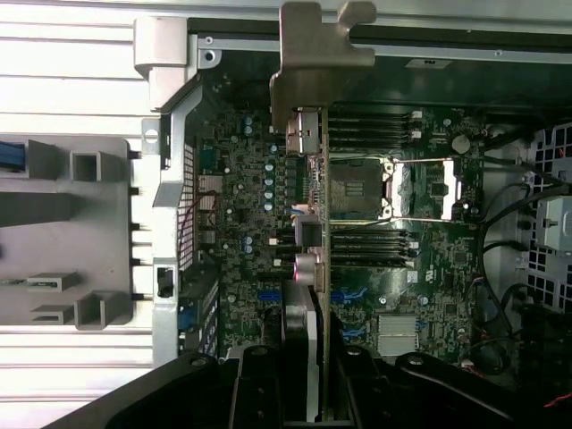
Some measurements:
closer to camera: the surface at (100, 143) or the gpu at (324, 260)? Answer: It looks like the gpu at (324, 260) is nearer.
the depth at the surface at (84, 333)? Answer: Around 39.4 centimetres.
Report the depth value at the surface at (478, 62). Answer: 23.1 centimetres or so.
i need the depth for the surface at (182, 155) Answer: Estimated at 23.7 centimetres.
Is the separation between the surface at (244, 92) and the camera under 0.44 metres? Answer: yes
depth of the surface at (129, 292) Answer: About 38.9 centimetres.
